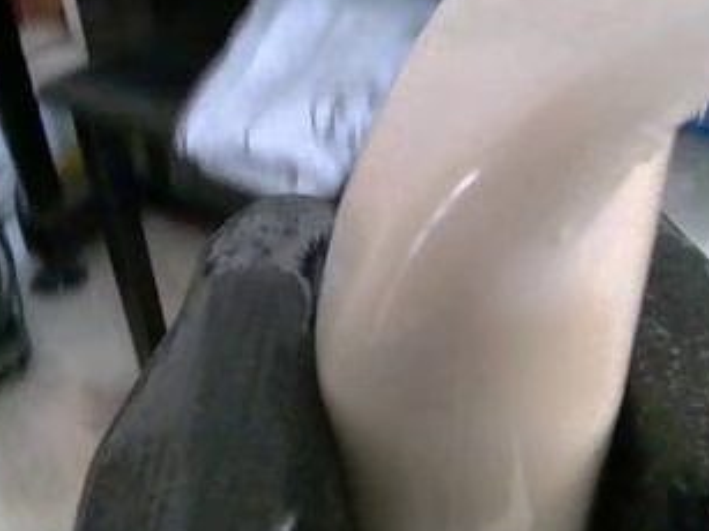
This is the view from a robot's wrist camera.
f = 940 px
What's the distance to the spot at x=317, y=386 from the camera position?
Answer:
6.4 centimeters
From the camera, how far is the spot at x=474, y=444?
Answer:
6.1 centimeters
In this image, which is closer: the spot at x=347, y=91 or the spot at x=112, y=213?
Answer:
the spot at x=347, y=91
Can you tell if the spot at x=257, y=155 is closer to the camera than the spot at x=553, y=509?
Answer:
no
